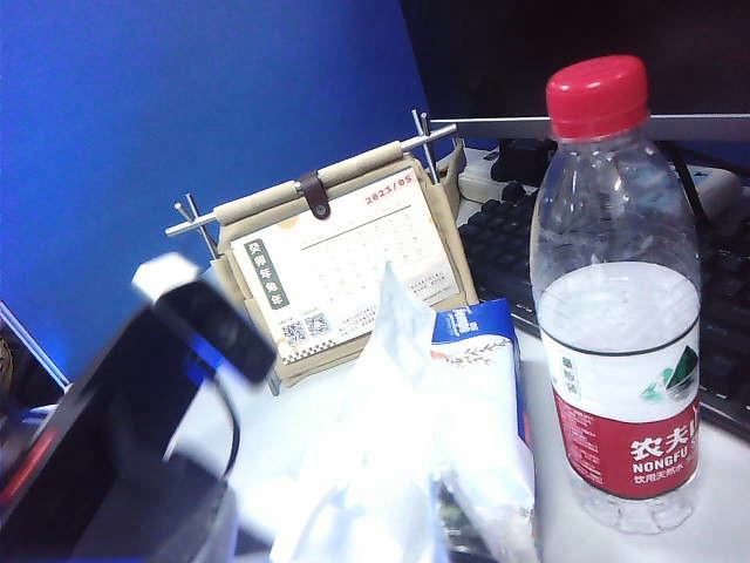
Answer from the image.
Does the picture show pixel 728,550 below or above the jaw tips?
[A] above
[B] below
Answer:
[B]
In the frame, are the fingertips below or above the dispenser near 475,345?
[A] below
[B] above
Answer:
[A]
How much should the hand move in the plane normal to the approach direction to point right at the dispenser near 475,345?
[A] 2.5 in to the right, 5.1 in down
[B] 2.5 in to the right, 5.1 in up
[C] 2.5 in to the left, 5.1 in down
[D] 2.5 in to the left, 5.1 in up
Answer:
[A]
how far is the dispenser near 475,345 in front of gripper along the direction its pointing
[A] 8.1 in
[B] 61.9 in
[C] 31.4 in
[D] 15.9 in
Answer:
[A]
